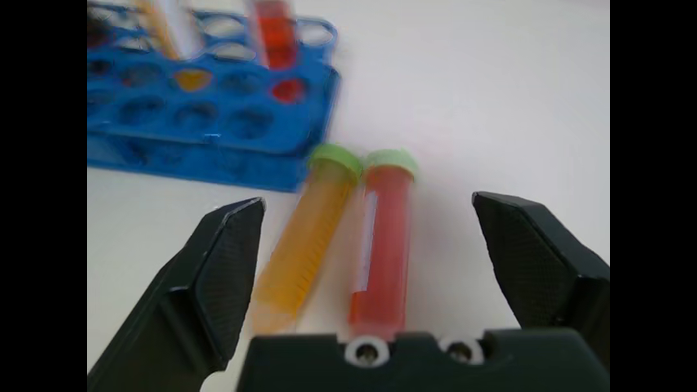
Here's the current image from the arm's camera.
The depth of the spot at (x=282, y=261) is 16.5 centimeters.
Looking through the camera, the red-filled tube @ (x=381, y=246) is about 16.8 centimeters away.
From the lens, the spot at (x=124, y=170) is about 22.2 centimeters away.
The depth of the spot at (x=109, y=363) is 5.0 centimeters.
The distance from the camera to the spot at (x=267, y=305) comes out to 15.7 centimeters.
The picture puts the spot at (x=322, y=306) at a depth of 17.6 centimeters.
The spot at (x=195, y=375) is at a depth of 6.6 centimeters.
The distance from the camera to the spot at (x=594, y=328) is 6.2 centimeters.
